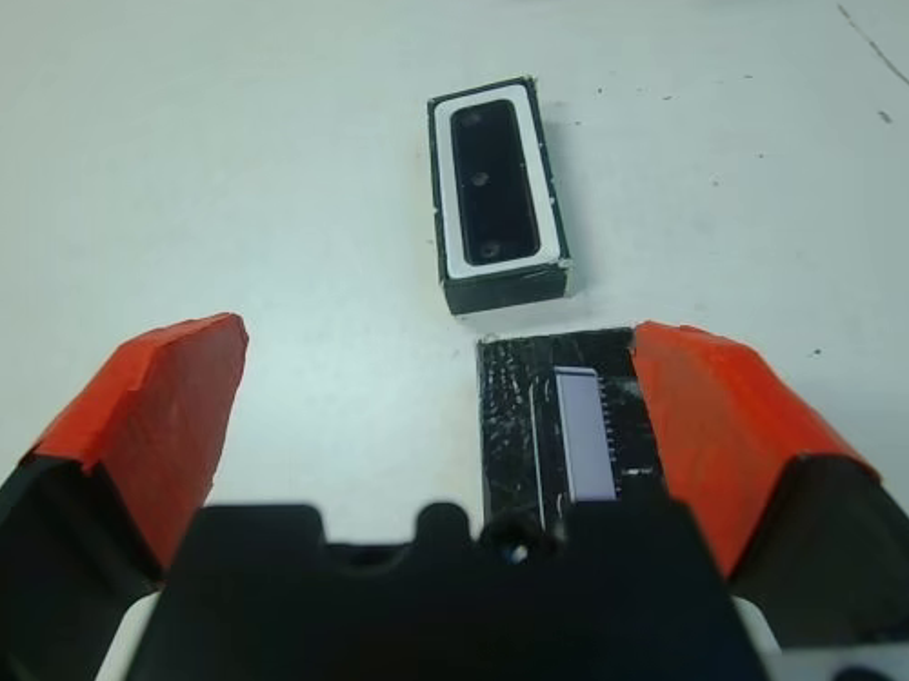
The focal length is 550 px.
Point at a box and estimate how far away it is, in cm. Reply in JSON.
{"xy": [444, 200], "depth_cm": 21.9}
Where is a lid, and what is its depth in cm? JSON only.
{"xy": [557, 425], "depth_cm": 16.3}
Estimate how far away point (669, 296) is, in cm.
20.0
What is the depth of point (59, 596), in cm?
7.1
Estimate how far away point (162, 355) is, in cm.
9.2
